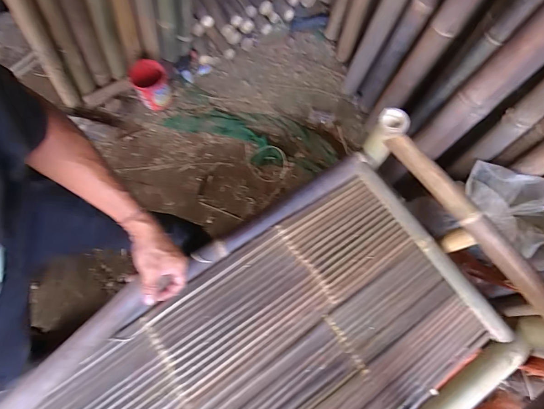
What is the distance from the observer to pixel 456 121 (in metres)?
0.972

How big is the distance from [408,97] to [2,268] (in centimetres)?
121.5

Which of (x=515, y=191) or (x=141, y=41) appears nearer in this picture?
(x=515, y=191)

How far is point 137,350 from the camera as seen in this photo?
794 millimetres

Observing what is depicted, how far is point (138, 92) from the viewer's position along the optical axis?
1.372 m

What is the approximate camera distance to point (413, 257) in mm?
884

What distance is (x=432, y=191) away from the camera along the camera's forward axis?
82.4cm

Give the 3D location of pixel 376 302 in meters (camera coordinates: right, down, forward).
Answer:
(0.269, 0.252, 0.832)

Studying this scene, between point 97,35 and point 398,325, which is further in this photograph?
point 97,35

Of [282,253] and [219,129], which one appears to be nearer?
[282,253]

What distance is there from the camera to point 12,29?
108.1 cm

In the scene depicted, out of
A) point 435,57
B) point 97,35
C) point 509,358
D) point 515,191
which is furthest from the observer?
point 97,35

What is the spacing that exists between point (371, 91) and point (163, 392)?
4.102 feet

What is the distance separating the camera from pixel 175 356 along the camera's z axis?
789mm

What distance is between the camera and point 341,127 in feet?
4.595

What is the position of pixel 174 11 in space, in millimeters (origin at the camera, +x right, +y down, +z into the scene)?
(-394, -780, 1300)

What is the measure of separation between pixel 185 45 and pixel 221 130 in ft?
1.451

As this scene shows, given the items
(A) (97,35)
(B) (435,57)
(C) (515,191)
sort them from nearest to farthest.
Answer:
1. (C) (515,191)
2. (B) (435,57)
3. (A) (97,35)

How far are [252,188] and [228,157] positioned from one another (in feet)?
0.583

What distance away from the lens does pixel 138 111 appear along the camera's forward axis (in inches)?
54.95

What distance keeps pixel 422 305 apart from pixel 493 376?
8.33 inches

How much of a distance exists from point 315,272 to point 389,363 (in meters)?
0.277

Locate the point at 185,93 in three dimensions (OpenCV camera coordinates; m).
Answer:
(-0.386, -0.497, 1.442)
